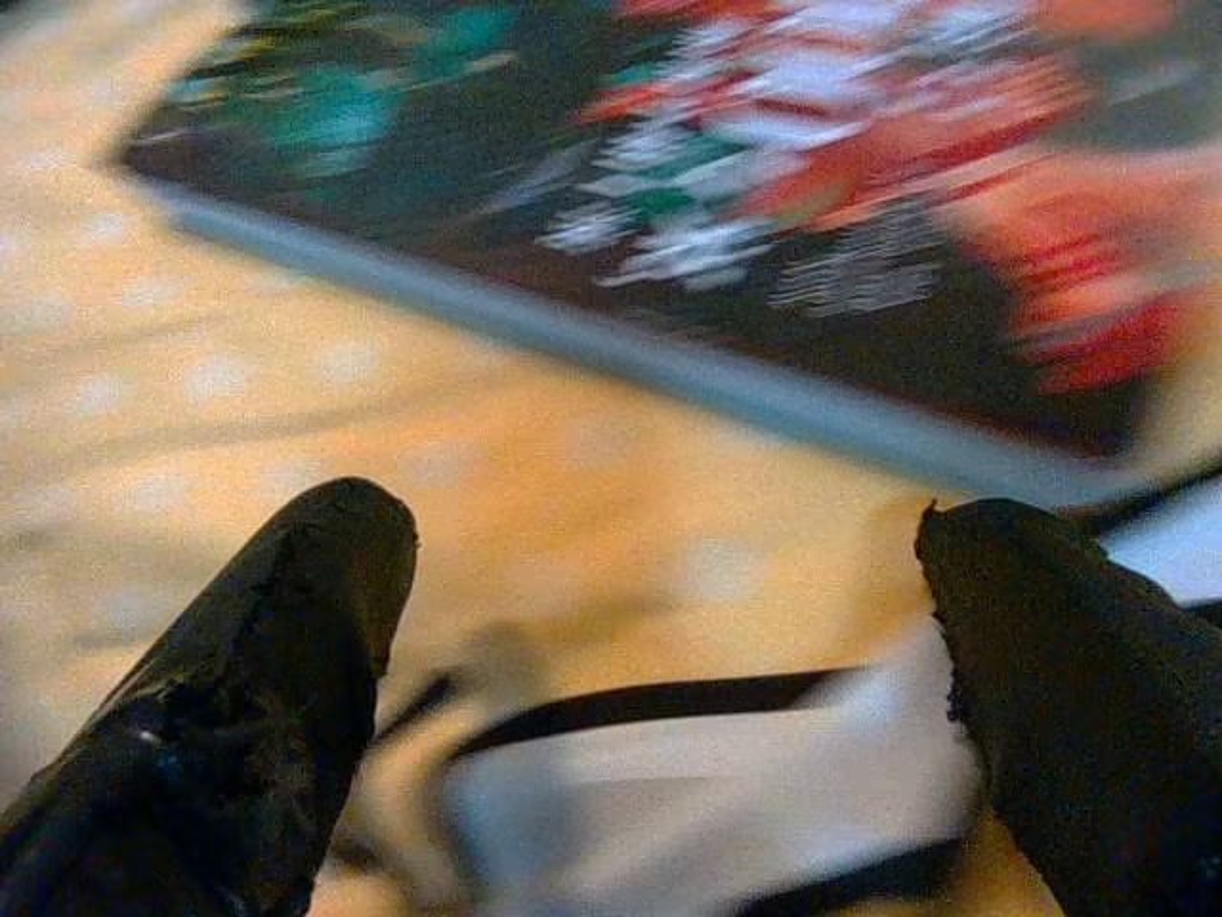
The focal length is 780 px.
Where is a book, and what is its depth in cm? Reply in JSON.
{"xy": [884, 230], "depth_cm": 11.7}
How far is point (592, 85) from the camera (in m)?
0.14
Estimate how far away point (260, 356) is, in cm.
16.0
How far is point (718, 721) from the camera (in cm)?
10.6
